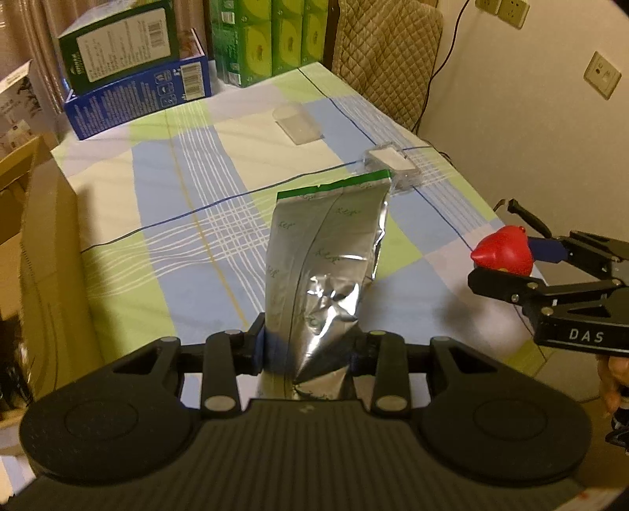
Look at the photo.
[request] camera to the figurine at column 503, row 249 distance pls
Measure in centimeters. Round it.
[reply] ~16 centimeters
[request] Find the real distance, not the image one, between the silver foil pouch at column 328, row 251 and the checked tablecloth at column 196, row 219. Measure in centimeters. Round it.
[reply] ~26 centimeters
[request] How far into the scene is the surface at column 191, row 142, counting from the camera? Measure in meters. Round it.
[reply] ~0.41 meters
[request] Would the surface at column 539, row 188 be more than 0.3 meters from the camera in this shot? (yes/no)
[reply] yes
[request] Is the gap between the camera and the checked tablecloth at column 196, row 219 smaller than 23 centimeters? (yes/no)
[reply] no
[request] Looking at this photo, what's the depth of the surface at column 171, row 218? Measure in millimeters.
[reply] ~339 millimeters
